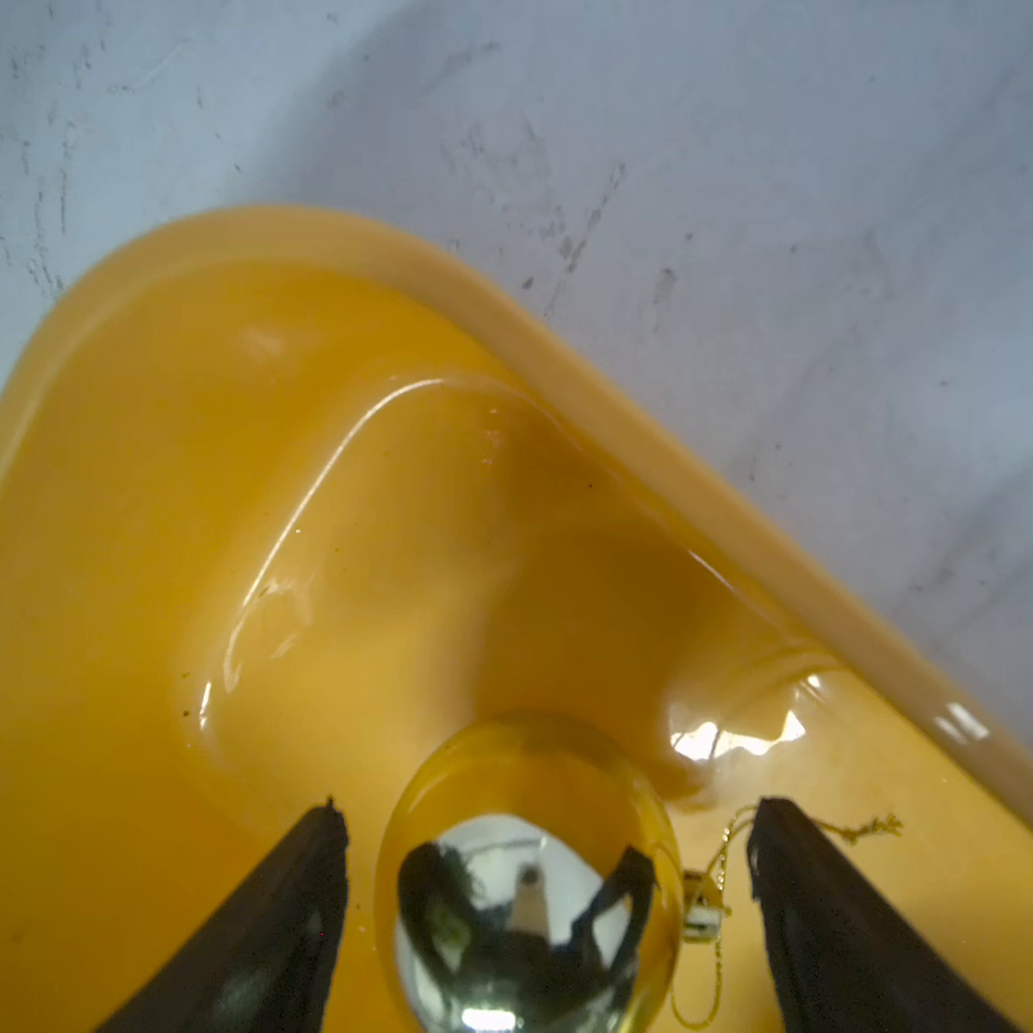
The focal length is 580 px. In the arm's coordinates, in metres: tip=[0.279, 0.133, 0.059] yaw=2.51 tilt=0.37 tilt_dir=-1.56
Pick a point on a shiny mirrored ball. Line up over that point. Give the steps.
Shiny mirrored ball: at (532, 905)
Going straight down, the gripper lands at: (589, 706)
Gap right in the picture ≈ -0.003 m
Gap up in the picture ≈ -0.015 m
Picture right, in the arm's axes = (cos(yaw), sin(yaw)) = (cos(2.51), sin(2.51)) = (-0.807, 0.590)
Picture up, in the arm's axes = (-sin(yaw), cos(yaw)) = (-0.590, -0.807)
Move = gap right × picture right + gap up × picture up = -0.003 × (-0.807, 0.590) + (-0.015) × (-0.590, -0.807) = (0.011, 0.010) m
Goal = tip + move = (0.279, 0.133) + (0.011, 0.010) = (0.290, 0.143) m
Length of the move = √(0.011² + 0.010²) = 0.015 m
Lined up before the move (within 0.02 m)? 0.015 < 0.02, so yes
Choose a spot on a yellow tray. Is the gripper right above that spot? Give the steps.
Yellow tray: at (85, 536)
Going straight down, the gripper lands at: (589, 706)
Gap right in the picture ≈ -0.082 m
Gap up in the picture ≈ 0.044 m
Picture right, in the arm's axes = (cos(yaw), sin(yaw)) = (cos(2.51), sin(2.51)) = (-0.807, 0.590)
Picture up, in the arm's axes = (-sin(yaw), cos(yaw)) = (-0.590, -0.807)
Move = gap right × picture right + gap up × picture up = -0.082 × (-0.807, 0.590) + 0.044 × (-0.590, -0.807) = (0.040, -0.084) m
Goal = tip + move = (0.279, 0.133) + (0.040, -0.084) = (0.319, 0.049) m
Length of the move = √(0.040² + (-0.084)²) = 0.093 m
Lined up (within 0.02 m)? 0.093 ≥ 0.02, so no
